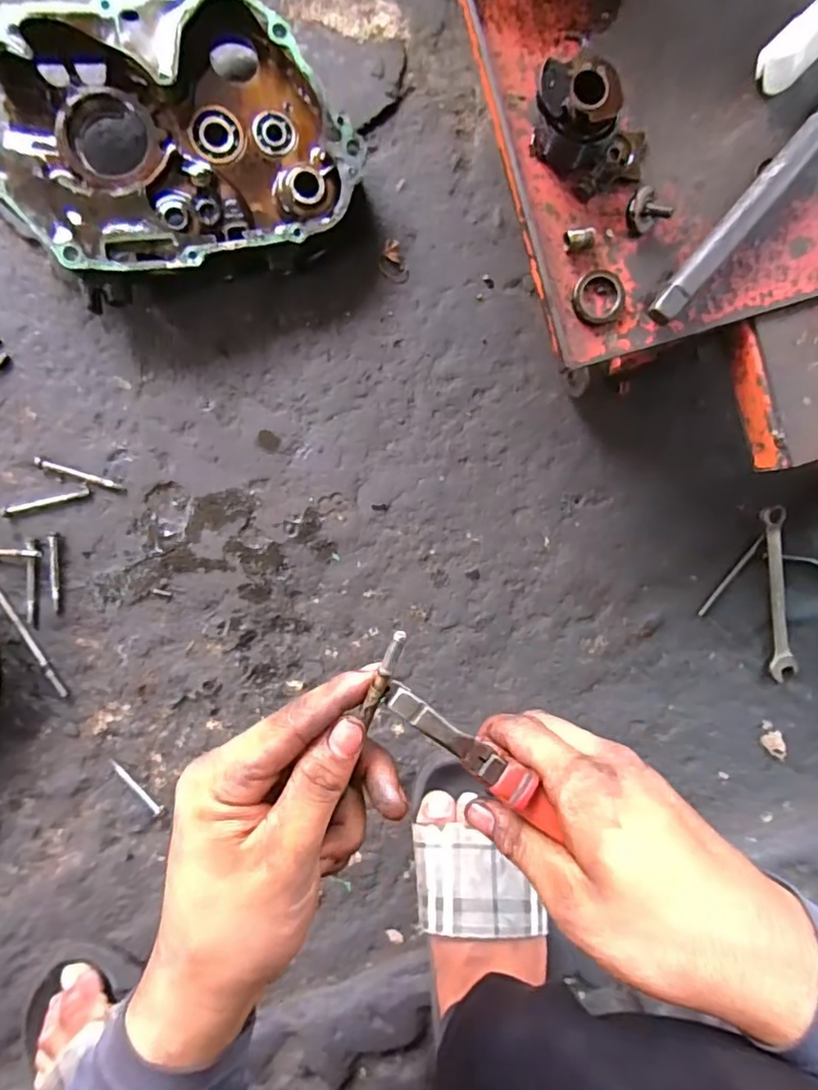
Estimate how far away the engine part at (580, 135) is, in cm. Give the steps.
Edge pixels: (585, 54), (585, 199)
Actual span across the view ≈ 7.1 cm
Span in pixels = 199 - 54 = 145 px
Focal length ≈ 540 px
Distance from the camera = focal length × actual span / span in pixels = 540 × 7.1 / 145 = 26.4 cm
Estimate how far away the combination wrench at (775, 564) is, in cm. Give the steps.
Edge pixels: (775, 506), (783, 683)
Actual span across the view ≈ 15.6 cm
Span in pixels = √((783 - 775)² + (683 - 506)²) = 177 px
Distance from the camera = focal length × actual span / span in pixels = 540 × 15.6 / 177 = 47.6 cm
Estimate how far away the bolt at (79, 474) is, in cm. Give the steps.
Edge pixels: (33, 460), (125, 491)
Actual span across the view ≈ 7.8 cm
Span in pixels = √((125 - 33)² + (491 - 460)²) = 97 px
Distance from the camera = focal length × actual span / span in pixels = 540 × 7.8 / 97 = 43.4 cm
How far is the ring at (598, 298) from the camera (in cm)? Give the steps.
Edge pixels: (598, 269), (598, 327)
Actual span across the view ≈ 3.1 cm
Span in pixels = 327 - 269 = 58 px
Distance from the camera = focal length × actual span / span in pixels = 540 × 3.1 / 58 = 28.9 cm
